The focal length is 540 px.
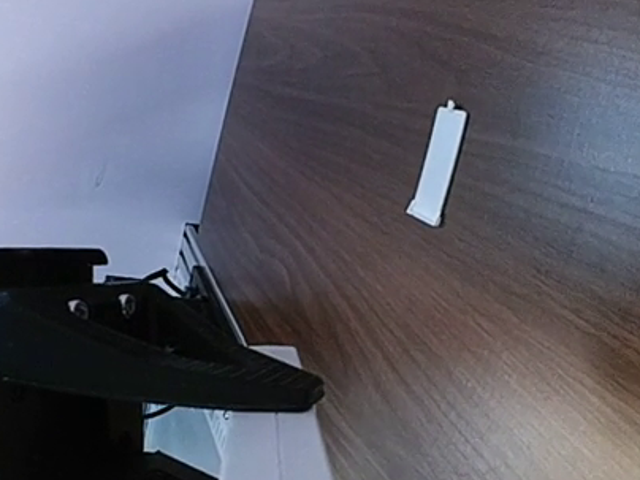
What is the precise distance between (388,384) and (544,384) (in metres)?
0.112

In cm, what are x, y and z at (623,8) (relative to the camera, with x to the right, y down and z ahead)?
(12.5, -9.2, 18.2)

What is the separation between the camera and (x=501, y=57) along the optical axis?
0.246m

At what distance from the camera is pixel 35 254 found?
0.146 m

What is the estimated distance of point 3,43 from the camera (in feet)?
1.856

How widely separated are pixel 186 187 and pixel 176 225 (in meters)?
0.058

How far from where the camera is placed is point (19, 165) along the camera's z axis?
0.632 metres

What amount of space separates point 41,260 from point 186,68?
0.577m

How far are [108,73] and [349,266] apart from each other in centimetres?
46.4

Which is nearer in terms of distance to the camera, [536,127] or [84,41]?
[536,127]

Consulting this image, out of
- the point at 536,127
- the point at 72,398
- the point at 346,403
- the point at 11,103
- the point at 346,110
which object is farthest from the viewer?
the point at 11,103

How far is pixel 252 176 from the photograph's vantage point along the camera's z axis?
54.8 cm

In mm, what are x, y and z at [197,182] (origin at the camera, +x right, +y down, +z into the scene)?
(-171, -80, 733)

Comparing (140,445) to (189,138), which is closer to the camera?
(140,445)

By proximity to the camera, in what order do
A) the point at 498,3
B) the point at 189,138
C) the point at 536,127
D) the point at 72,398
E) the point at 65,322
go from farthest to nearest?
the point at 189,138, the point at 498,3, the point at 536,127, the point at 72,398, the point at 65,322

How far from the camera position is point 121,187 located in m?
0.695

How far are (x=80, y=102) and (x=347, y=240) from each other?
0.461m

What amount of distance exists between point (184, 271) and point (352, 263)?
0.446 meters

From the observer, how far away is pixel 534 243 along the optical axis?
21.9 centimetres

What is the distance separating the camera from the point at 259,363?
0.403ft

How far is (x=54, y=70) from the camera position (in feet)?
1.983

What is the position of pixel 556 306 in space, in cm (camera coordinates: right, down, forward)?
(9.7, 2.7, 20.5)

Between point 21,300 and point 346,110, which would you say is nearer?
point 21,300
